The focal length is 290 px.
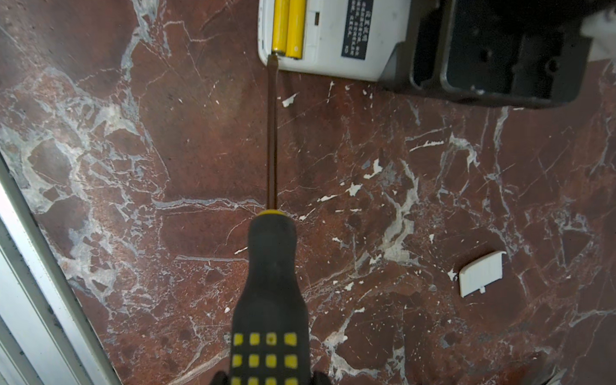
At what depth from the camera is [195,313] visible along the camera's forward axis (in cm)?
21.1

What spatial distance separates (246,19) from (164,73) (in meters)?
0.060

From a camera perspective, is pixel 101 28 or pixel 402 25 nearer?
pixel 101 28

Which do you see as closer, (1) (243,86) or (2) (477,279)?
(1) (243,86)

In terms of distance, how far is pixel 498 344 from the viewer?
35.3cm

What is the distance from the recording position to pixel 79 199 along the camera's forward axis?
0.168 meters

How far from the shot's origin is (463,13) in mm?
123

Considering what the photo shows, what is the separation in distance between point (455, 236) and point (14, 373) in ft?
1.222

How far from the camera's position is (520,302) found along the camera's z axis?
1.143ft

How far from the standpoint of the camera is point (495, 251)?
0.310 meters

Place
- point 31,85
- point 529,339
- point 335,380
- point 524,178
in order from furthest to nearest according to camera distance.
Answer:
point 529,339
point 524,178
point 335,380
point 31,85

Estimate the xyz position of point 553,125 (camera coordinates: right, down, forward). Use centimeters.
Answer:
(21.8, -5.5, 30.5)

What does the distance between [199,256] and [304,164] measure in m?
0.101

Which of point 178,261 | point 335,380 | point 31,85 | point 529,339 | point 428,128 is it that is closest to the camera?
point 31,85

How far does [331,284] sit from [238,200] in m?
0.109

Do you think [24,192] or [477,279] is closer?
[24,192]

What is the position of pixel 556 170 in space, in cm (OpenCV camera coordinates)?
(23.5, -1.7, 32.0)

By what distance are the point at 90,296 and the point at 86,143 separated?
3.91 inches

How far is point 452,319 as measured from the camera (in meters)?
0.316

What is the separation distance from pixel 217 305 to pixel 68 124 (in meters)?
0.154

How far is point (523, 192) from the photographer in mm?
312

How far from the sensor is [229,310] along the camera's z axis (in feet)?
0.726

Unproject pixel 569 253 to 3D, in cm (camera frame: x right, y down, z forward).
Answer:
(28.0, 6.4, 35.7)
